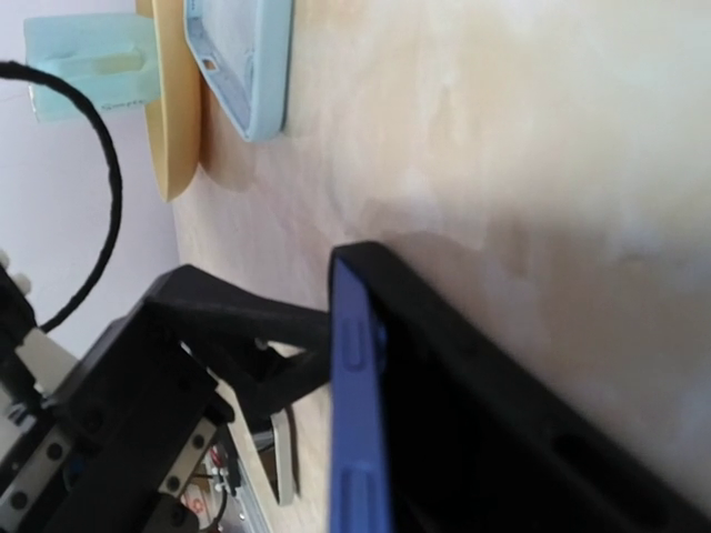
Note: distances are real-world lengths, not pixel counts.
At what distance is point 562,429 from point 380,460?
1.24 inches

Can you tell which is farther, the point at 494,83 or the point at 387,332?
the point at 387,332

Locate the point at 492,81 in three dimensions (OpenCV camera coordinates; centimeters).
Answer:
(2.5, -3.2, 9.4)

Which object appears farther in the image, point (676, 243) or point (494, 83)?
point (494, 83)

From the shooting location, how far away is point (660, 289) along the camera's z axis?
7.0 centimetres

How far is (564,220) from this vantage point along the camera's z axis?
0.279ft

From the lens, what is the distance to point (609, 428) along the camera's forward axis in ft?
0.271

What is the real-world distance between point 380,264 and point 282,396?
9.2 cm

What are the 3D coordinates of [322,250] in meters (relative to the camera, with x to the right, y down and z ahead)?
(-0.009, -0.006, 0.191)

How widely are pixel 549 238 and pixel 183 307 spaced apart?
0.133 m

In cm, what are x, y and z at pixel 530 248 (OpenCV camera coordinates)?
(3.1, -0.3, 9.4)

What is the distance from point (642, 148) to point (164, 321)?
0.567 feet

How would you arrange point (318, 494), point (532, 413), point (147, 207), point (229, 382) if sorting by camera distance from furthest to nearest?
point (147, 207)
point (318, 494)
point (229, 382)
point (532, 413)

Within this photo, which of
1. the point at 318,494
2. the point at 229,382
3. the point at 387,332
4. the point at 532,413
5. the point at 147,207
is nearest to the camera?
the point at 532,413

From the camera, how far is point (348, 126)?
6.05 inches

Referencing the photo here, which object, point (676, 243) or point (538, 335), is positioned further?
point (538, 335)

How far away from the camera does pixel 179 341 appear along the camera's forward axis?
0.684ft

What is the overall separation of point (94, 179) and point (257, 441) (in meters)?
0.490

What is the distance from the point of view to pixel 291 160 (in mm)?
205

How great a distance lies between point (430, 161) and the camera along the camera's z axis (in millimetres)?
118

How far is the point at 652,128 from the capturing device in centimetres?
6.7

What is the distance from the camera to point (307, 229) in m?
0.203
